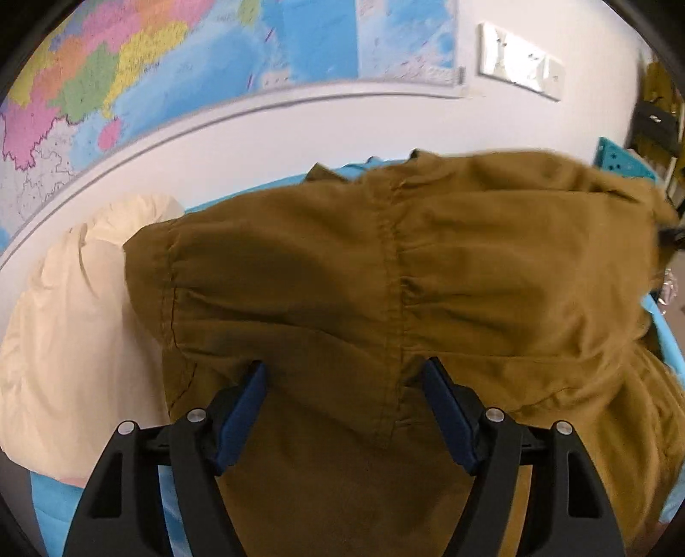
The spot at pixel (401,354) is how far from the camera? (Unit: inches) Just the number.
4.6

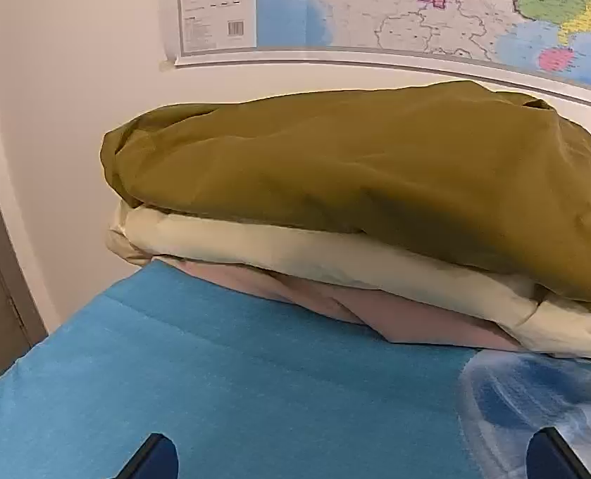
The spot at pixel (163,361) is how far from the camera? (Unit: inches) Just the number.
9.8

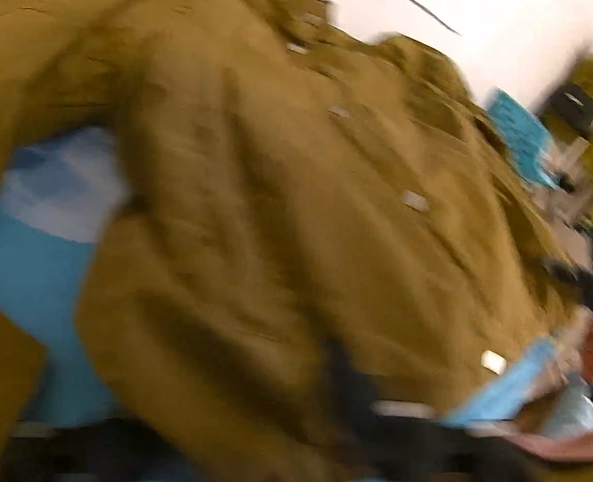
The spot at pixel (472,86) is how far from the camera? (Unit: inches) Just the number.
28.5

